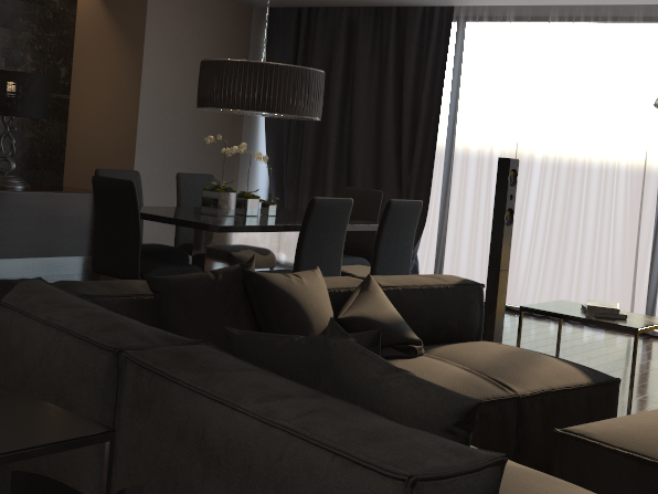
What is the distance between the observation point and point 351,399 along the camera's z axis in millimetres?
2277

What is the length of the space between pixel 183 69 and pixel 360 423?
6911 mm

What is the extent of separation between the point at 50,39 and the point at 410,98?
319 centimetres

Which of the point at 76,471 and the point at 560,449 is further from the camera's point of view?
the point at 560,449

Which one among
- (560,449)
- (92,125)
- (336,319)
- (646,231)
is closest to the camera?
(560,449)

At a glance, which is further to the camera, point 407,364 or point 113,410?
point 407,364

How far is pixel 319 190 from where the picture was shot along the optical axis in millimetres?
9015

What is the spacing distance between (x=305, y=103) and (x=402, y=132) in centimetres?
267

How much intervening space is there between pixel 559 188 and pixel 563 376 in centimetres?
418

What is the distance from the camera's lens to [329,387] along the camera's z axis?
234 cm

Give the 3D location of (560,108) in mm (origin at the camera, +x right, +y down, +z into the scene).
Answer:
(1914, -1140, 7911)

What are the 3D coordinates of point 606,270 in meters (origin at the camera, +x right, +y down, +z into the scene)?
(2.23, 0.19, 7.74)

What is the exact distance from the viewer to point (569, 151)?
7.86m

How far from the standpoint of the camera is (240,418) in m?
2.12

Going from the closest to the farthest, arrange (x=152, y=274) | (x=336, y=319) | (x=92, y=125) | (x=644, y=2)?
(x=336, y=319) → (x=152, y=274) → (x=644, y=2) → (x=92, y=125)

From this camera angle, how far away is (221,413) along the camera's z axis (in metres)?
2.16

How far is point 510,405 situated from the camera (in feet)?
11.8

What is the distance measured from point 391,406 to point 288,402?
239 millimetres

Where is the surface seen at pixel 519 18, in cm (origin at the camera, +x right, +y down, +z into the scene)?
(161, -193, 804)

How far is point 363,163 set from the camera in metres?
8.77

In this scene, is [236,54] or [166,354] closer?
[166,354]

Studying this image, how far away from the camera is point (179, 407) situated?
7.48ft

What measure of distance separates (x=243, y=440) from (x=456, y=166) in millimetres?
6573
